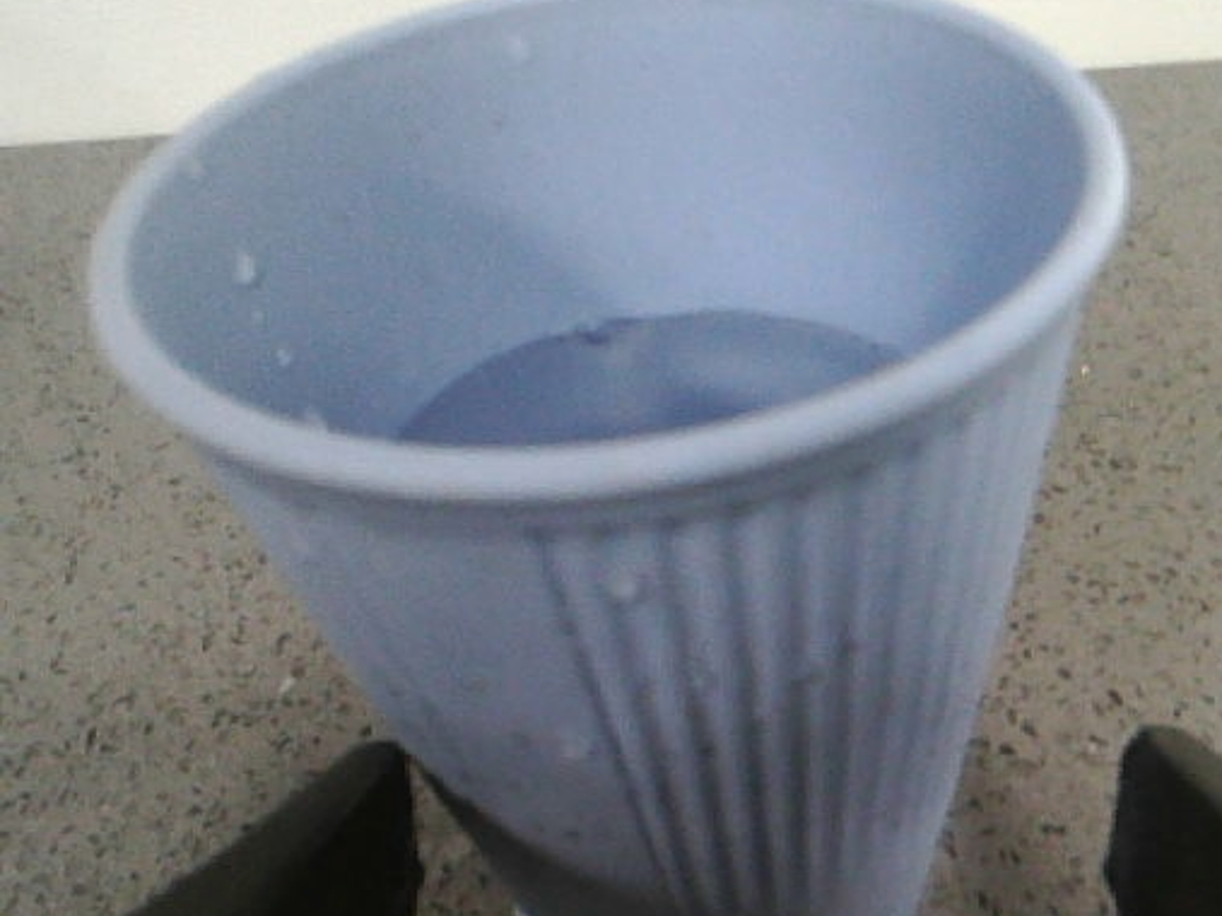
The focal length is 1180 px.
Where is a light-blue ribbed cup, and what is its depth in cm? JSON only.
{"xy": [683, 661], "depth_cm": 7.9}
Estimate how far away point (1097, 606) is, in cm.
20.0
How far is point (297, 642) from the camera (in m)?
0.205
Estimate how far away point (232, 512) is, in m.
0.232
